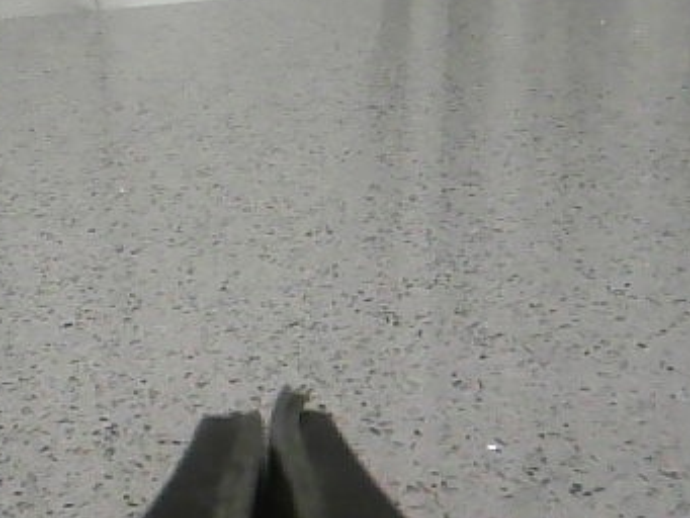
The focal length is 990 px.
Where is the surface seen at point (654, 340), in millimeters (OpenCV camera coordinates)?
(81, 22, 271)

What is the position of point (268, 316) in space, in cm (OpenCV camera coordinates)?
(-2.3, 1.7, 29.0)

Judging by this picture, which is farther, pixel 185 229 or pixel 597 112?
pixel 597 112

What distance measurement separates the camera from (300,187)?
0.373 meters

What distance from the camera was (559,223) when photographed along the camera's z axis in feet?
1.100

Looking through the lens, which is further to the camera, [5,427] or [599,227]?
[599,227]

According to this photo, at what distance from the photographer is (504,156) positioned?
389 millimetres

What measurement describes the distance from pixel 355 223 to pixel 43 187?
13.1 centimetres

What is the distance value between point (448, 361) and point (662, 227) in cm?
10.4

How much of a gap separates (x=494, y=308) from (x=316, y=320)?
0.051 meters

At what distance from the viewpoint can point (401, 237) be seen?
33.2 centimetres

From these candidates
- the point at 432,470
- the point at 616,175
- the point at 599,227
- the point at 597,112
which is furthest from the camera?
the point at 597,112

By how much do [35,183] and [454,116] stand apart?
0.588 ft

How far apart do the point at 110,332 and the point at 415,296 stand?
91 millimetres

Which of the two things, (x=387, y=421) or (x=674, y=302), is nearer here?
(x=387, y=421)

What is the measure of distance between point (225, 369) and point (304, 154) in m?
0.154

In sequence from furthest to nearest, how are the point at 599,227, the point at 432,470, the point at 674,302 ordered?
the point at 599,227 → the point at 674,302 → the point at 432,470

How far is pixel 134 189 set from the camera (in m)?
0.379

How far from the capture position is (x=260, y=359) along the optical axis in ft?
0.886

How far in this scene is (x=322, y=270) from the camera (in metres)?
0.314

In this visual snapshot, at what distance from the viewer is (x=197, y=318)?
0.291 m

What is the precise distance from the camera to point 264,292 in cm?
30.2

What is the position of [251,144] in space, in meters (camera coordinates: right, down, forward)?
(-0.039, -0.048, 0.416)
